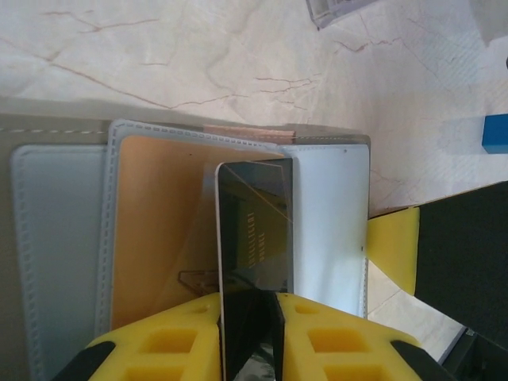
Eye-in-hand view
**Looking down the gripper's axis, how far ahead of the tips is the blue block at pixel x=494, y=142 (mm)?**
Estimated 227 mm.

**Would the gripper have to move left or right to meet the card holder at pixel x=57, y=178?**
From what I can see, left.

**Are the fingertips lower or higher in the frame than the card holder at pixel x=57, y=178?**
The fingertips are lower in the frame.

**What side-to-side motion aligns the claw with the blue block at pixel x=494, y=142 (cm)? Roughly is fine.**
24 cm to the right.

